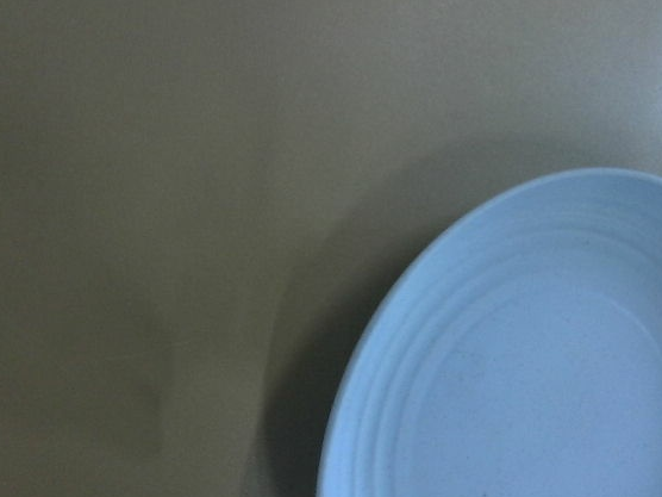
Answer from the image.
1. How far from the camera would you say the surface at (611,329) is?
23.2 centimeters
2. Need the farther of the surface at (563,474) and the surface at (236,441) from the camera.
The surface at (563,474)
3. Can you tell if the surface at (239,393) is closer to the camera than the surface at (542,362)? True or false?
True
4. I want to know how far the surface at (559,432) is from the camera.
22.4 centimeters
